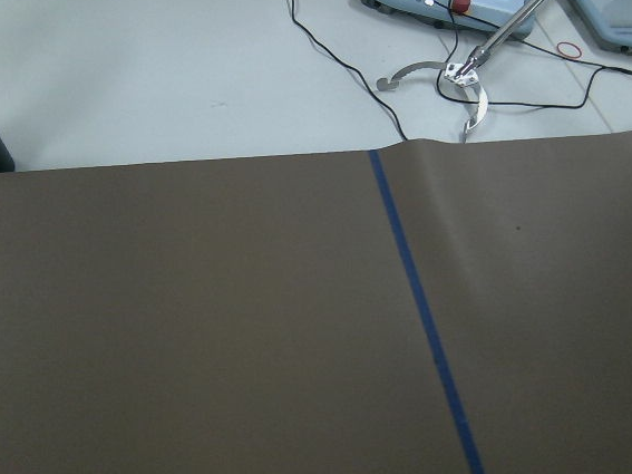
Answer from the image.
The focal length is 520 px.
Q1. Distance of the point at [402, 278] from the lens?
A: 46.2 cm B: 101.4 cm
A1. A: 46.2 cm

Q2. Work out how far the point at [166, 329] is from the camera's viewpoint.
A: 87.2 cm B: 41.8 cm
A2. B: 41.8 cm

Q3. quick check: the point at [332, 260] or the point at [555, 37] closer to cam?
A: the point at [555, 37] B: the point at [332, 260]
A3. B: the point at [332, 260]

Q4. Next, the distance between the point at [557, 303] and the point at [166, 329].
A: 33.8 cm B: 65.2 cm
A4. A: 33.8 cm

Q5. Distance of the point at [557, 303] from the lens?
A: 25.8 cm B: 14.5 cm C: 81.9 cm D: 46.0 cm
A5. D: 46.0 cm

